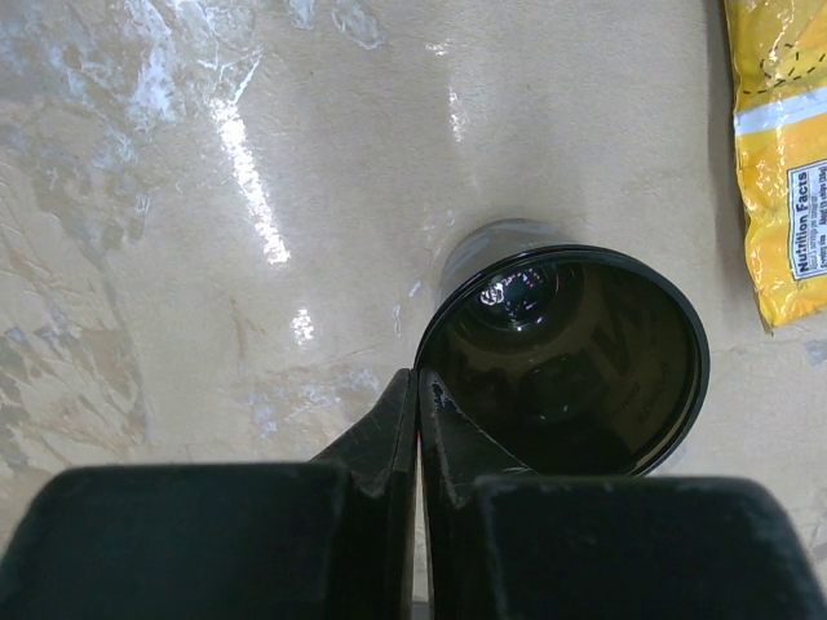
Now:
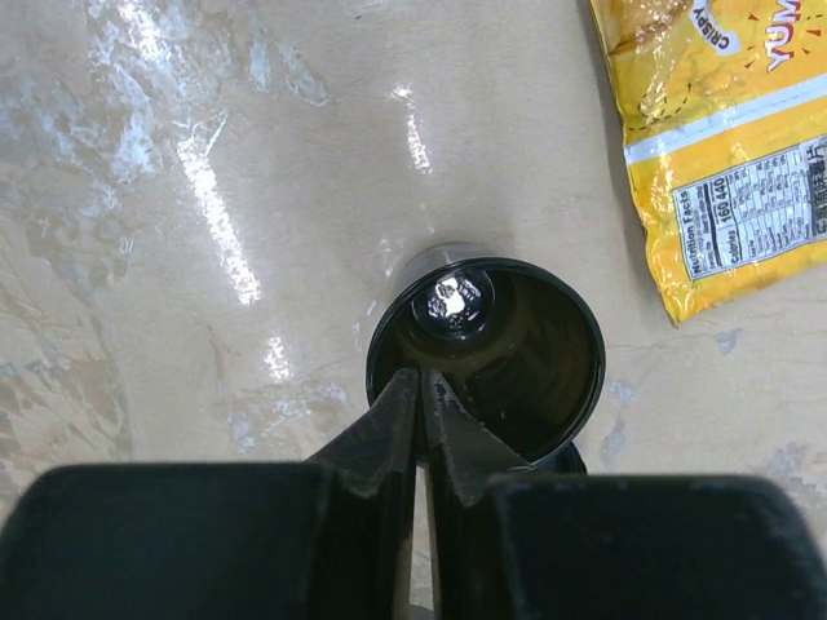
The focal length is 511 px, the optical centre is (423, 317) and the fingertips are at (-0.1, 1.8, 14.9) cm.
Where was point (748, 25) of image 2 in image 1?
out of view
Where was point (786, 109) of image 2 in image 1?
out of view
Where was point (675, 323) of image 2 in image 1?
[769, 328]
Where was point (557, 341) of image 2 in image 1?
[638, 343]
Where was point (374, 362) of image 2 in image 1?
[422, 351]
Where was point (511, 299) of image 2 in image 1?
[577, 288]
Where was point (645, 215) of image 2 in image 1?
[749, 198]
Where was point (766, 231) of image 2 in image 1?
out of view
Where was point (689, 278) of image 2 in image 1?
[793, 277]
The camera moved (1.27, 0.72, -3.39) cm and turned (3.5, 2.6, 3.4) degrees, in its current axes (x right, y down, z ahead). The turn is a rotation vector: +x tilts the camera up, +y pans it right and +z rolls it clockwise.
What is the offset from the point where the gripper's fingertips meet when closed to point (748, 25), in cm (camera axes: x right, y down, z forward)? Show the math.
In image 1: out of view, so can't triangulate
Depth ~ 22.2 cm
Right of the camera ~ 14.4 cm
Down from the camera ~ -12.9 cm
Offset = (right, down, depth) - fingertips = (14.4, -12.9, 22.2) - (-0.1, 1.8, 14.9) = (14.5, -14.7, 7.3) cm
Between the fingers? no
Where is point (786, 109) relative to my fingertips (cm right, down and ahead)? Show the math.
In image 1: out of view, so can't triangulate
Depth ~ 23.3 cm
Right of the camera ~ 16.8 cm
Down from the camera ~ -9.7 cm
Offset = (right, down, depth) - fingertips = (16.8, -9.7, 23.3) - (-0.1, 1.8, 14.9) = (16.9, -11.5, 8.4) cm
Between the fingers? no
